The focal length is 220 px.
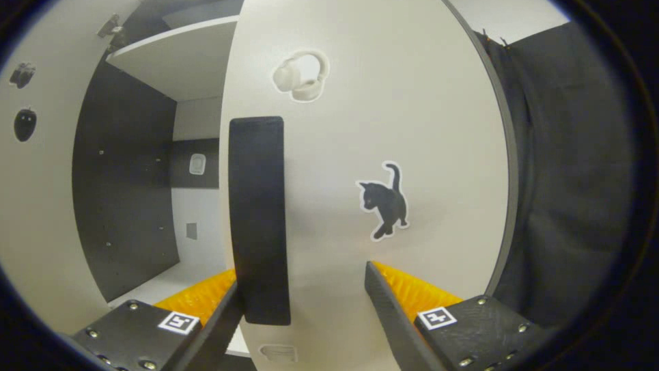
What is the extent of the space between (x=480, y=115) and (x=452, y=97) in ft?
0.12

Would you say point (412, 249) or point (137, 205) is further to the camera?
point (137, 205)

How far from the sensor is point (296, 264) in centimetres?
13.9

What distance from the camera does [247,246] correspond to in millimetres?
104

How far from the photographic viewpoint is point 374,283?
0.413ft

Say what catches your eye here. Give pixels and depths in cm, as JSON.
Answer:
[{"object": "black handle", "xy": [258, 218], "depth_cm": 10.4}]

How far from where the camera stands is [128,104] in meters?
0.22

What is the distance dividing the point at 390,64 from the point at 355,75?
0.116 ft

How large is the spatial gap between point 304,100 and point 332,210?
8.6cm

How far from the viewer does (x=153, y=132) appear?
1.014 ft

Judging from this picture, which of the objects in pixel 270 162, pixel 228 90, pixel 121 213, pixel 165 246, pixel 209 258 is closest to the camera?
pixel 270 162

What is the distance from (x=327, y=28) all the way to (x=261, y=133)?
13.1 cm

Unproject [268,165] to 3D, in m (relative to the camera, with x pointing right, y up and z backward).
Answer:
(-0.030, 0.011, -0.104)

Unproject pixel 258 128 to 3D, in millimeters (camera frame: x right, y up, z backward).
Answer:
(-35, 32, -102)

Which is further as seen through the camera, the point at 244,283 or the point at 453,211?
the point at 453,211

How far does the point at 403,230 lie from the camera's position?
0.483ft

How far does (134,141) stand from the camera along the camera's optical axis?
254mm

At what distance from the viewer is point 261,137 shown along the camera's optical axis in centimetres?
10.3
